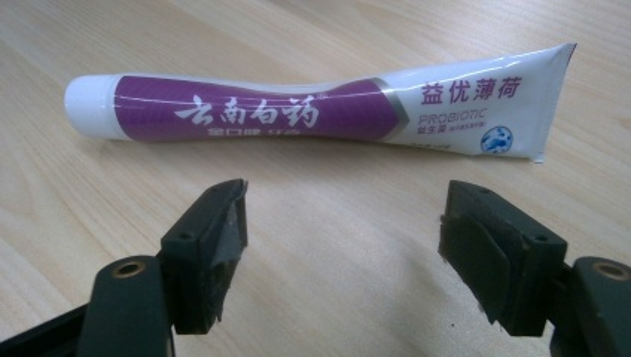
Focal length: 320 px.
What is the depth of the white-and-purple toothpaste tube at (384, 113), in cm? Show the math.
Actual size ≈ 19.0 cm
Edges: (85, 133), (556, 102)
Size in the image = sqrt((556 - 85)^2 + (133 - 102)^2) = 472 px
Depth = focal length * actual size / size in the image = 320 * 19.0 / 472 = 12.9 cm
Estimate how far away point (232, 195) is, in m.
0.088
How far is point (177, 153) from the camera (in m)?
0.147
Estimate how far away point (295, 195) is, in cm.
13.5
